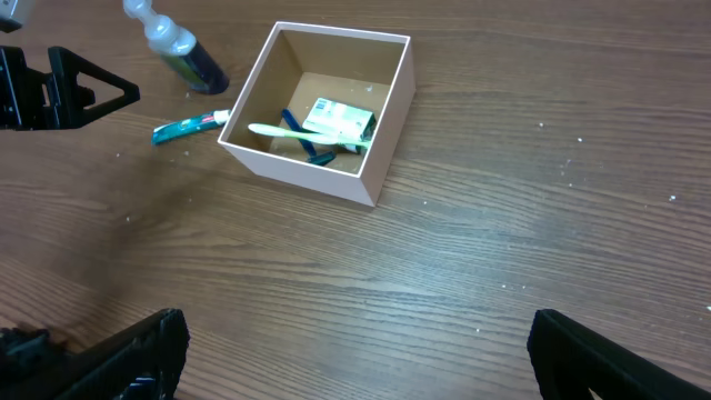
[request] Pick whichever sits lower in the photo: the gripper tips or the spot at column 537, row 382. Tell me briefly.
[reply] In the photo, the spot at column 537, row 382 appears lower than the gripper tips.
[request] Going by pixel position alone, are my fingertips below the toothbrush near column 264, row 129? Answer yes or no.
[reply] Yes.
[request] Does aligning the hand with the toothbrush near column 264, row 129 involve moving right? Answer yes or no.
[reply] no
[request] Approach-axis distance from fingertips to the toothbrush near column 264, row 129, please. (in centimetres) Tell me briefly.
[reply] Roughly 39.5 cm ahead of the tips.
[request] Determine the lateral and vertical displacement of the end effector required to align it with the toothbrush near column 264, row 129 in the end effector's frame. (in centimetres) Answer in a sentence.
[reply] Move the gripper 11.8 cm to the left and 4.3 cm down.
